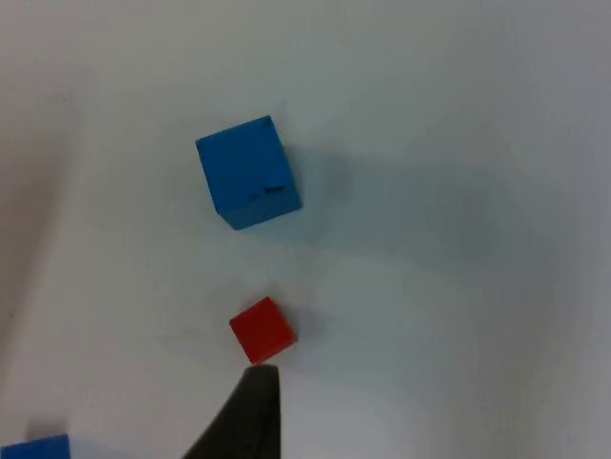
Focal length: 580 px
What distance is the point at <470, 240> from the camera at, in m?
Roughly 0.378 m.
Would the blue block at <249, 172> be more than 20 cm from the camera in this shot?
Yes
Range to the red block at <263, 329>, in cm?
Looks like 35.3 cm.
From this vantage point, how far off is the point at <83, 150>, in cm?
The depth is 42.8 cm.
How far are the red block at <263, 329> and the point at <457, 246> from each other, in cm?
Approximately 13.6 cm.
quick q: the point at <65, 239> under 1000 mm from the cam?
Yes
